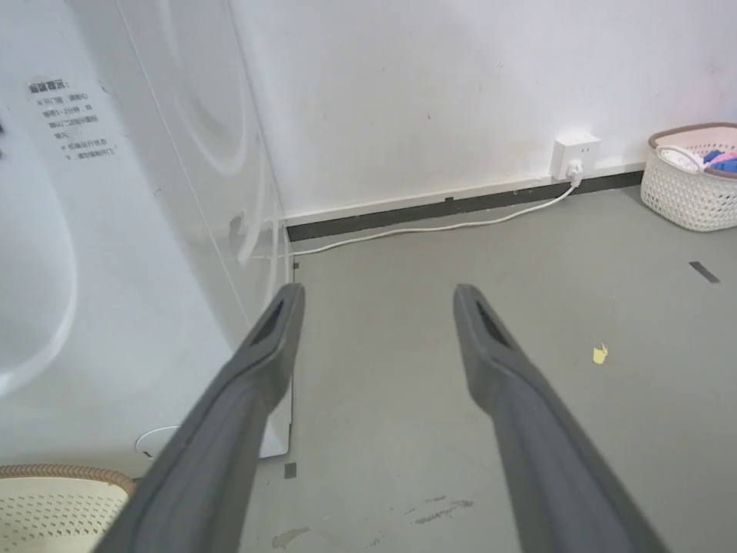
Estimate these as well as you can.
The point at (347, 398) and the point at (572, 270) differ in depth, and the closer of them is the point at (347, 398).
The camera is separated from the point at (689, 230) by 81.5 centimeters.
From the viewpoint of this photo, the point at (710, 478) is 45.6 centimeters away.
